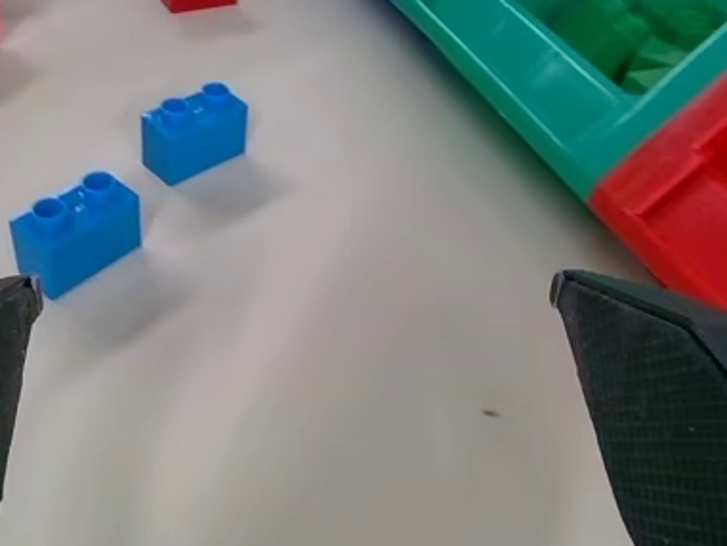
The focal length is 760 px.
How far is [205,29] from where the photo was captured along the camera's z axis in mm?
304

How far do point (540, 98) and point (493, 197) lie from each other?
0.112ft

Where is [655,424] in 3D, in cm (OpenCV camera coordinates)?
(3.0, 1.6, 8.4)

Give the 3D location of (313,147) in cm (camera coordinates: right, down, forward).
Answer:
(-1.7, -4.3, 25.5)

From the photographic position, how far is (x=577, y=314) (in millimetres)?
104

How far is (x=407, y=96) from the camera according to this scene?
0.285m

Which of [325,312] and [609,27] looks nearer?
[325,312]

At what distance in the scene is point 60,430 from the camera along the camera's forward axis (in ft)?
0.534

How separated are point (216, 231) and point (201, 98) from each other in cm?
4.6

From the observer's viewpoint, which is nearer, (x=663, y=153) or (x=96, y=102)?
(x=663, y=153)

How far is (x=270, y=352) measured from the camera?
190 mm

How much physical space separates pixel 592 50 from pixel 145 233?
18.1cm

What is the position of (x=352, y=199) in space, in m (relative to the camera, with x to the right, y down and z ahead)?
(-0.004, -0.023, 0.239)

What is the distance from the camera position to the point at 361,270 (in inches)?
8.51

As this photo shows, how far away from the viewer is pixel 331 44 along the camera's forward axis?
307mm

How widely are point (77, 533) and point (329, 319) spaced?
0.272 feet

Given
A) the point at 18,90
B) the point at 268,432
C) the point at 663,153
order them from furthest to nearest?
the point at 18,90 > the point at 663,153 > the point at 268,432

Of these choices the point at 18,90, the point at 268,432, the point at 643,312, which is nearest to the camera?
the point at 643,312

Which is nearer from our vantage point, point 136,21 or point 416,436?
point 416,436

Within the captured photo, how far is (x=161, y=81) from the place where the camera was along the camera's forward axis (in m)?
0.273

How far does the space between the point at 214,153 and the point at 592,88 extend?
0.117 meters

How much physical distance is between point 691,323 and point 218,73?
233 millimetres

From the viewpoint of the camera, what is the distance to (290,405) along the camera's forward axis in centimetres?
17.9
